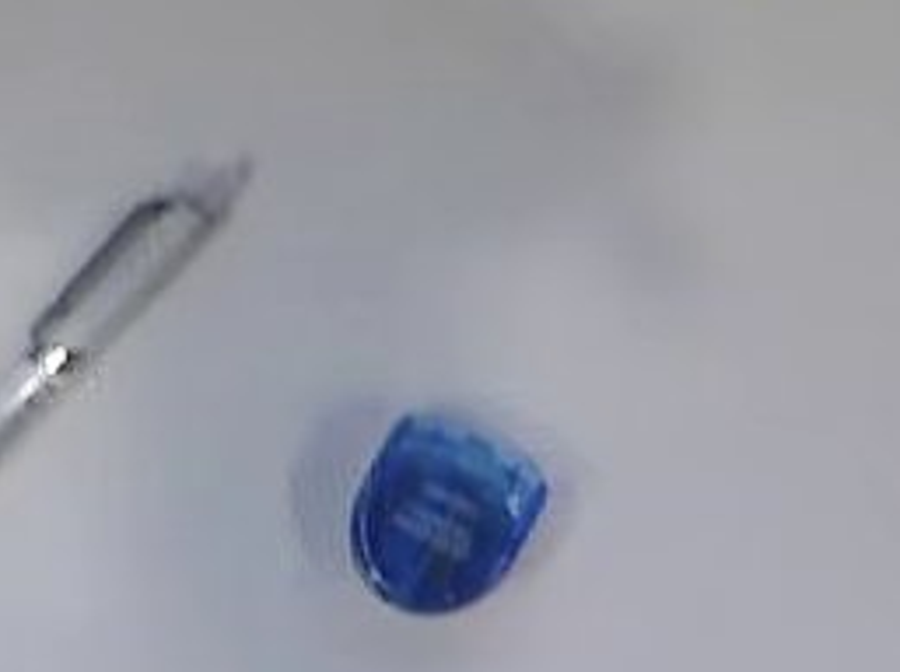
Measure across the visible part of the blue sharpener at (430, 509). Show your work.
Physical span ≈ 3.7 cm
Edges: (364, 470), (517, 562)
Apparent span = √((517 - 364)² + (562 - 470)²) = 179 px
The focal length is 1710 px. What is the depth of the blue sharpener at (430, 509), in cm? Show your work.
Depth = focal length · physical span / apparent span = 1710 · 3.7 / 179 = 35.3 cm
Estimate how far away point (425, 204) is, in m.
0.38
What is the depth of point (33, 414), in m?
0.39
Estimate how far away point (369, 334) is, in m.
0.38
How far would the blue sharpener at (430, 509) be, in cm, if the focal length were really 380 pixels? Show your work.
Depth = focal length · physical span / apparent span = 380 · 3.7 / 179 = 7.9 cm
